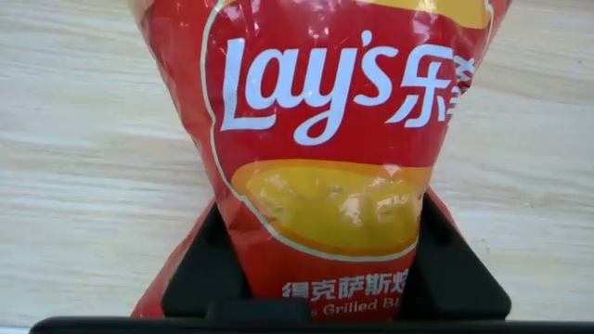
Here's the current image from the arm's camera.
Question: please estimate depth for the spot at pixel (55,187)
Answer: 22.0 centimeters

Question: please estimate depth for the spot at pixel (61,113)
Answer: 24.2 centimeters

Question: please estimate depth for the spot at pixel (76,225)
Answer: 21.1 centimeters

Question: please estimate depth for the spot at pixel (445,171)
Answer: 25.3 centimeters

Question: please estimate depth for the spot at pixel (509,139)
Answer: 27.1 centimeters

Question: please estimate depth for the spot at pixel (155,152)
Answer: 23.5 centimeters

